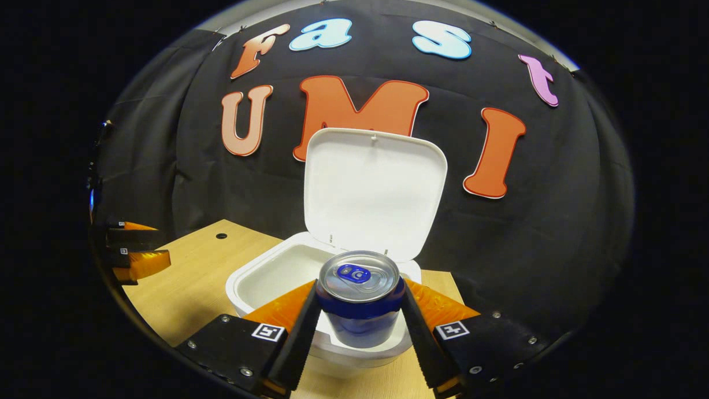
the surface at <420, 231> distance to camera - 228 mm
the surface at <376, 208> depth (from camera) - 241 mm
farthest of the surface at <355, 210> and the surface at <249, 88> - The surface at <249, 88>
